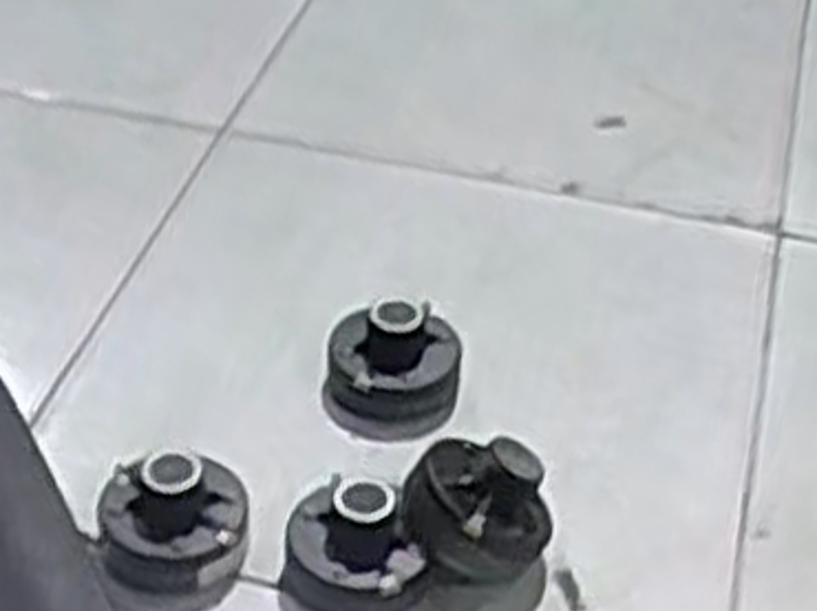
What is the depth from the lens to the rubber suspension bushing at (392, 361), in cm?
96.0
